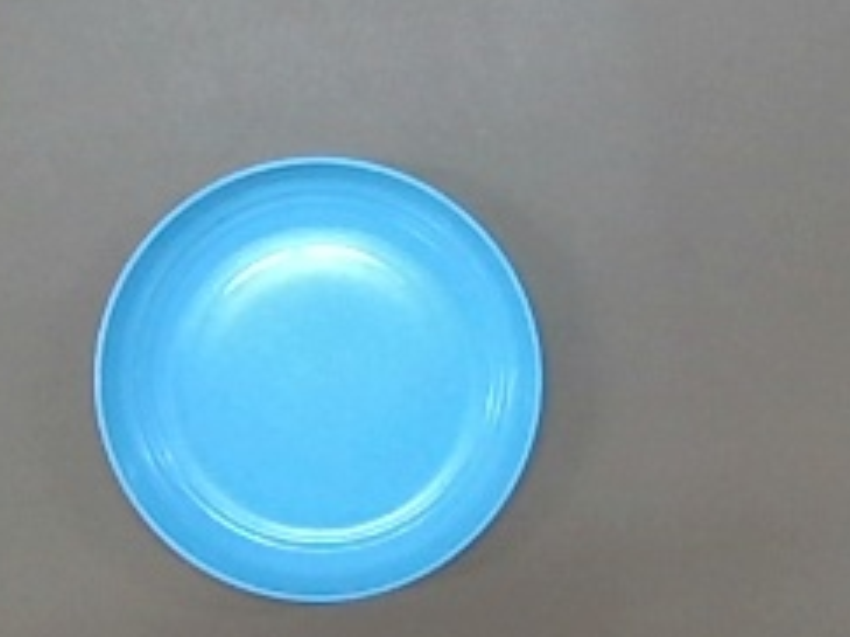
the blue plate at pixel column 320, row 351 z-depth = 617 mm
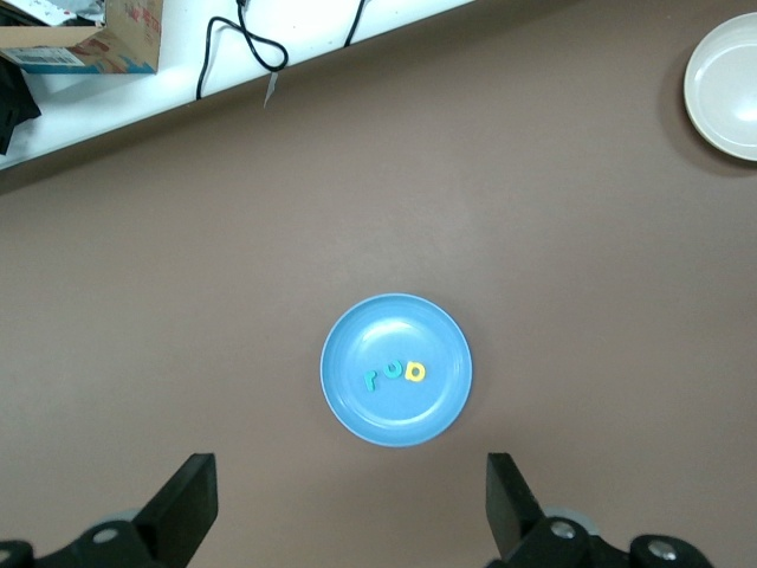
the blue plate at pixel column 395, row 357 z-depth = 613 mm
